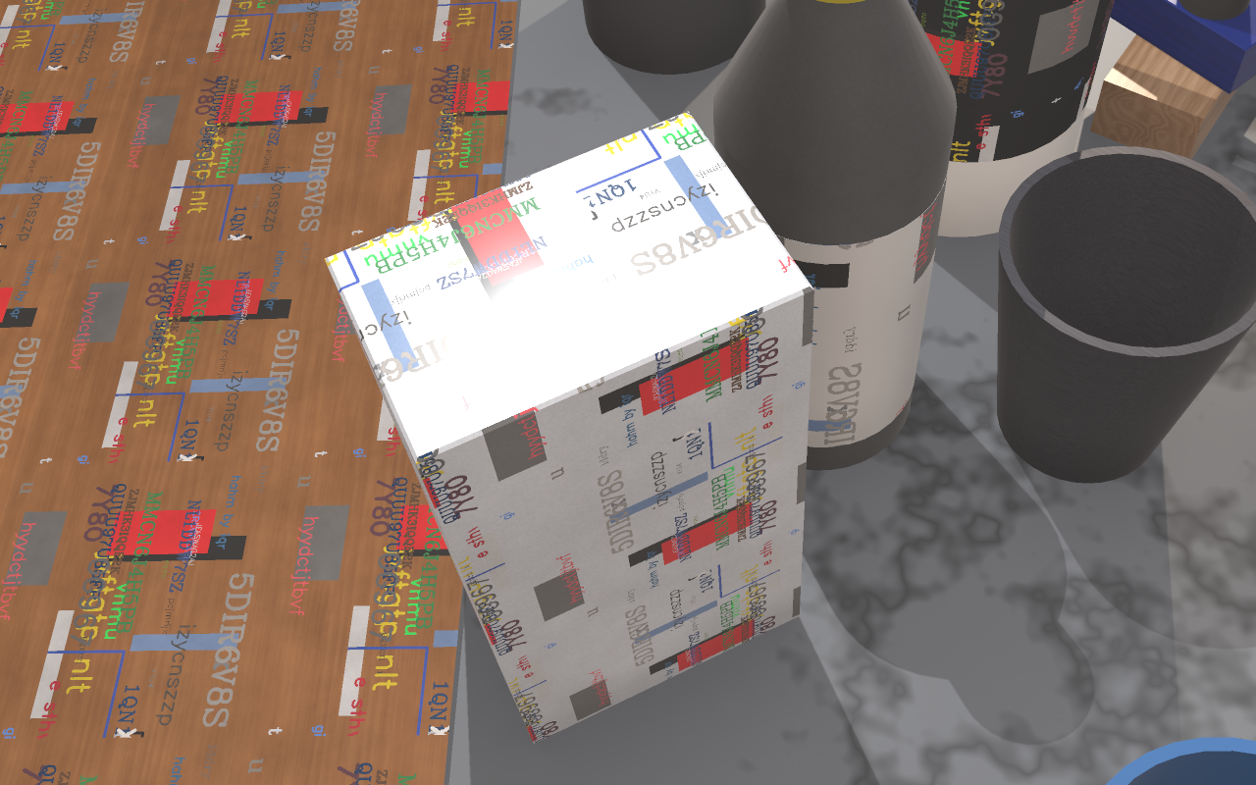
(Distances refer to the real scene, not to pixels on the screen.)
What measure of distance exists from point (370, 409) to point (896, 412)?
882mm

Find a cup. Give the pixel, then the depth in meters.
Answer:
(1122, 284), 0.445 meters

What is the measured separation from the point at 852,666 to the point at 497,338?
0.19 m

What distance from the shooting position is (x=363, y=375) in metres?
1.29

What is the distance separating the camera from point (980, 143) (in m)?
0.47

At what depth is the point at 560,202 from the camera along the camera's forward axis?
0.31 m

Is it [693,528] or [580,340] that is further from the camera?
[693,528]

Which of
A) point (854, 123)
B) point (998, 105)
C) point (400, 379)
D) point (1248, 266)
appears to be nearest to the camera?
point (400, 379)

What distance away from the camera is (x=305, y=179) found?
4.701 ft

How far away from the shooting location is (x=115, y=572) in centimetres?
119.9

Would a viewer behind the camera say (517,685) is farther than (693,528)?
Yes

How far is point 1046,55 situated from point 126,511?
100.4 centimetres

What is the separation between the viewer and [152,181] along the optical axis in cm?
145.0

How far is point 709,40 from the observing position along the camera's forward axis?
0.55m

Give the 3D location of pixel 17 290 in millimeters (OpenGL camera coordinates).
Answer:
(-607, 101, -1383)

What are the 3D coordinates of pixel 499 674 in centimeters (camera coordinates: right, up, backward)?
(-4.0, -8.7, -43.0)

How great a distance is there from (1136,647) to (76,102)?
1.40 meters

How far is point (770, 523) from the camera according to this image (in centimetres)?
37.1
